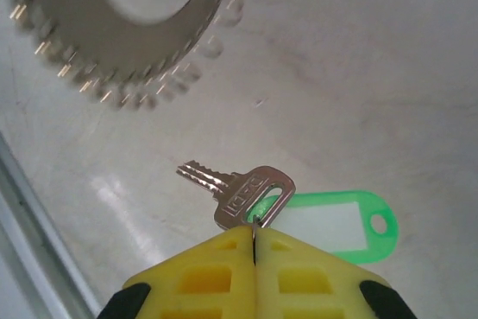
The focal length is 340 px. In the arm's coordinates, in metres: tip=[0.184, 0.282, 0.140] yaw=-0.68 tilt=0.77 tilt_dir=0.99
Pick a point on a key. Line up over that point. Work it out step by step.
Key: pixel (239, 191)
Going straight down, the gripper lands at: (272, 234)
Offset right in the image: about -0.005 m
Offset up in the image: about 0.015 m
Image right, in the arm's axes = (cos(yaw), sin(yaw)) = (cos(-0.68), sin(-0.68)) = (0.778, -0.629)
Image up, in the arm's axes = (-sin(yaw), cos(yaw)) = (0.629, 0.778)
Move = offset right * image right + offset up * image up = -0.005 * (0.778, -0.629) + 0.015 * (0.629, 0.778) = (0.006, 0.015) m
Goal = tip + move = (0.184, 0.282) + (0.006, 0.015) = (0.190, 0.297) m
Length of the move = sqrt(0.006^2 + 0.015^2) = 0.016 m
Already lined up (within 0.02 m)? 0.016 < 0.02, so yes
